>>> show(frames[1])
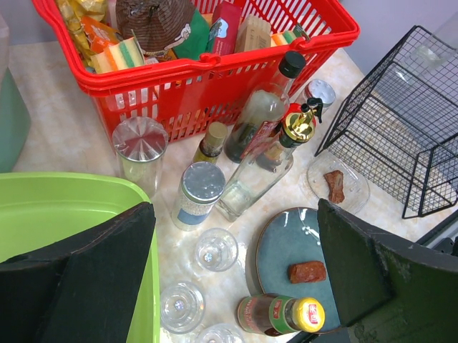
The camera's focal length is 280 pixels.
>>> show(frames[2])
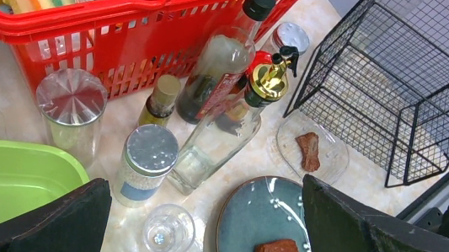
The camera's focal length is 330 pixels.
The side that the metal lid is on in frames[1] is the left.
